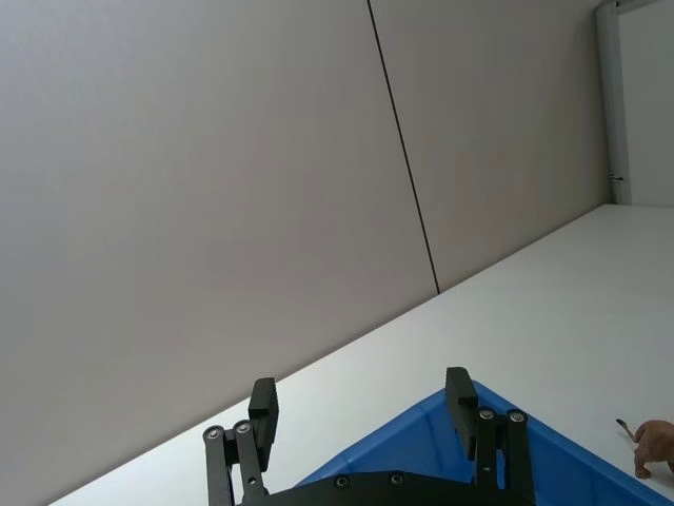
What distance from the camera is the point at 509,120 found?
26.52 inches

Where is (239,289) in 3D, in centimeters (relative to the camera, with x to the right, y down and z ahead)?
(-12.4, 5.3, 51.8)

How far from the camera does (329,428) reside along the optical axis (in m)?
0.44

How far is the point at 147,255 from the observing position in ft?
1.52

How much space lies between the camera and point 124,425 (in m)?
0.48

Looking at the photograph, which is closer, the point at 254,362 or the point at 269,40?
the point at 269,40

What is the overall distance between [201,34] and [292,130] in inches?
5.68

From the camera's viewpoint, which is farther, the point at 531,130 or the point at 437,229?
the point at 531,130

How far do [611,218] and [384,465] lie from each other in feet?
2.19

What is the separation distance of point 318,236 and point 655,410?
0.39 meters

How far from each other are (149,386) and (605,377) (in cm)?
48.9

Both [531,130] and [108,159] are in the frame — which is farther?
[531,130]

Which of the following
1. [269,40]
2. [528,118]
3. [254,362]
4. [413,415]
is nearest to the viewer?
[413,415]

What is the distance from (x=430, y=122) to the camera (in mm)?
609

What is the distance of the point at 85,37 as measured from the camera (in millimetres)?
410

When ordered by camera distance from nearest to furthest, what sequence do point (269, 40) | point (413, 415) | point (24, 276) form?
point (413, 415), point (24, 276), point (269, 40)

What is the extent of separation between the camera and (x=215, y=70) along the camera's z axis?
1.540ft

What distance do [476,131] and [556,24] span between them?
0.24m

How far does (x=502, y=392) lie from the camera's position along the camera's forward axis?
0.42 metres

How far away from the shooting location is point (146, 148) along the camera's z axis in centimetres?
44.9

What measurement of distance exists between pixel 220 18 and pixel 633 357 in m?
0.57

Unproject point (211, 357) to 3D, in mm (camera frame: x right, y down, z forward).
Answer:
(-158, 137, 513)

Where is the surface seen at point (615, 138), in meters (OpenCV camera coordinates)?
(0.511, -0.200, 0.759)
